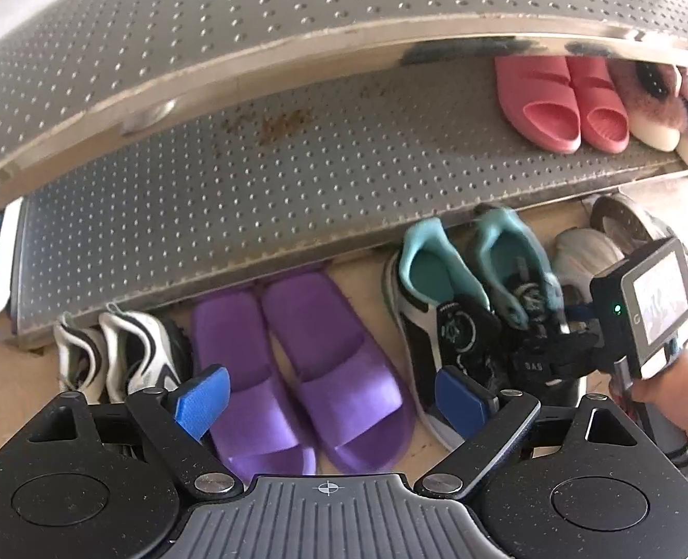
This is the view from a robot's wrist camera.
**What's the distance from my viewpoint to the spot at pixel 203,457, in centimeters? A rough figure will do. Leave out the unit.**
7

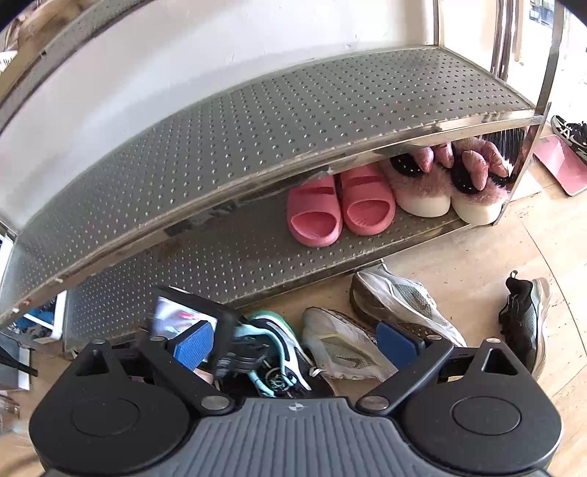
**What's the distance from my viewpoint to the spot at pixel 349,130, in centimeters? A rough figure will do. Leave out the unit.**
31

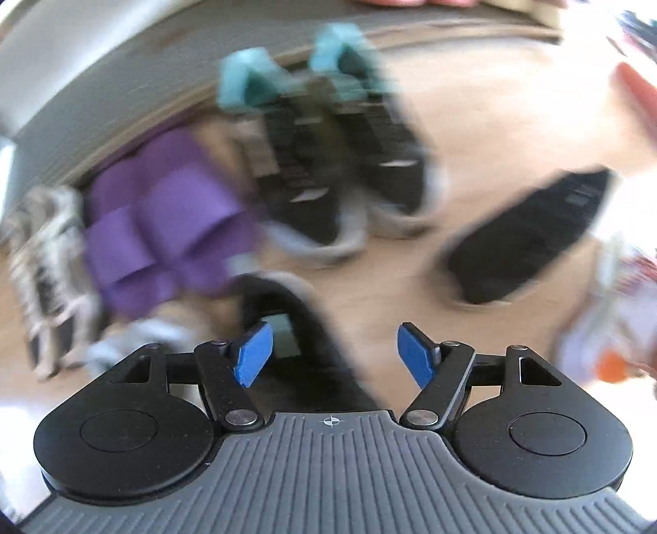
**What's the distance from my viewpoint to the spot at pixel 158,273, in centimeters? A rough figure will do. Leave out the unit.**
28

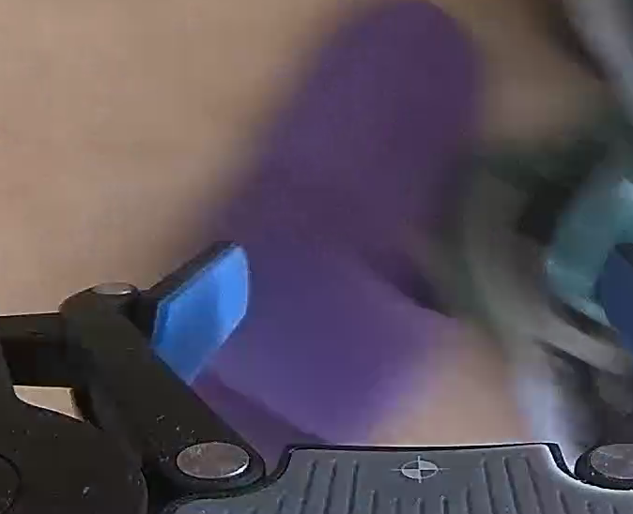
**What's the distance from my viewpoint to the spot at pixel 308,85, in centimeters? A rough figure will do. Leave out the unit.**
30

